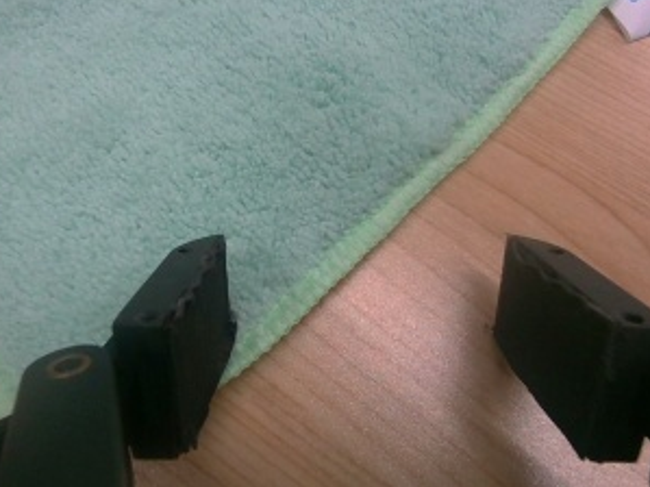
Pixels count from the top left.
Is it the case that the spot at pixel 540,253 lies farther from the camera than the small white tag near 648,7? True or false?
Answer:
false
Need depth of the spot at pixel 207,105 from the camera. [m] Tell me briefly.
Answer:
The z-distance from the camera to the spot at pixel 207,105 is 0.119 m.
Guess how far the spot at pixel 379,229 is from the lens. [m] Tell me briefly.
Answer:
The range from the camera to the spot at pixel 379,229 is 0.117 m.
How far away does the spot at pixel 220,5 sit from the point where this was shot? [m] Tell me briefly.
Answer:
The range from the camera to the spot at pixel 220,5 is 0.139 m.
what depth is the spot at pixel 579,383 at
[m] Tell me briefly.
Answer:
Looking through the camera, the spot at pixel 579,383 is about 0.069 m away.
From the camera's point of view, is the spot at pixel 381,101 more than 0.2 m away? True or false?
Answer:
false
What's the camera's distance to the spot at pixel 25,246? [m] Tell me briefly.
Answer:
The distance from the camera to the spot at pixel 25,246 is 0.099 m.
